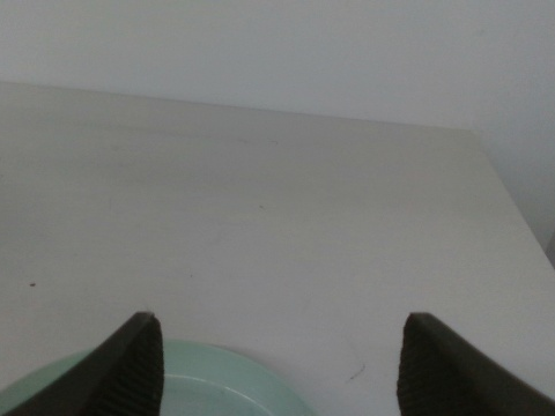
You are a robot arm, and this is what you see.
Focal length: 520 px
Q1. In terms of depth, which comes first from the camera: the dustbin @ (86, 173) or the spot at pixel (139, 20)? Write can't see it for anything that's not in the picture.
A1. can't see it

